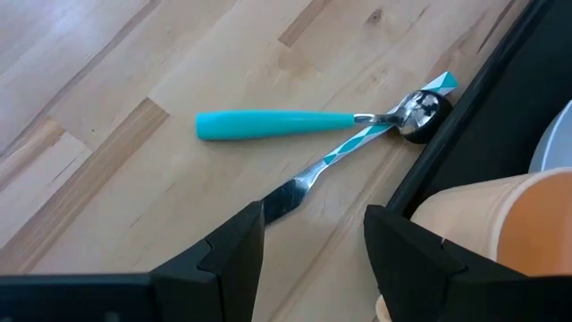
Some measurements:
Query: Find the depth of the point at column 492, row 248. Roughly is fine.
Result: Around 11 centimetres.
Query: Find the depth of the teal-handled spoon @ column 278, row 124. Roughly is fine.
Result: Around 20 centimetres.
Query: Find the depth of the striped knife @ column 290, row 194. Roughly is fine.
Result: Around 20 centimetres.
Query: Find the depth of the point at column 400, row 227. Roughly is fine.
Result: Around 8 centimetres.
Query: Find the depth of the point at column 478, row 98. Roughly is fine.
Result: Around 22 centimetres.
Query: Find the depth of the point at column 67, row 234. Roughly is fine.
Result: Around 19 centimetres.
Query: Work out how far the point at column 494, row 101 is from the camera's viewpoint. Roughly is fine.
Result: Around 23 centimetres.
